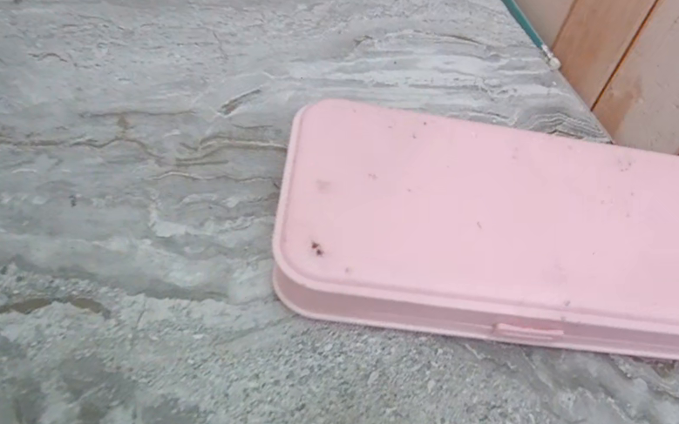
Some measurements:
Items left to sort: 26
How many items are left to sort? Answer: There are 26 items left to sort.
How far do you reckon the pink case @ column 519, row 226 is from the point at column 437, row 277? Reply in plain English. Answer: The distance from the pink case @ column 519, row 226 to the point at column 437, row 277 is 1.7 in.
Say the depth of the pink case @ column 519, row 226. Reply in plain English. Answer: The pink case @ column 519, row 226 sits 9.2 in from the camera.
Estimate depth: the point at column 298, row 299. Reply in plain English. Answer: The camera's distance to the point at column 298, row 299 comes out to 8.9 in.
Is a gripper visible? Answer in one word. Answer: No
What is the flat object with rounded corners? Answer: A pink plastic case
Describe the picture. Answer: A pink plastic case with dark specks lies on a grey, stone-patterned surface, with wooden boards in the top right corner.
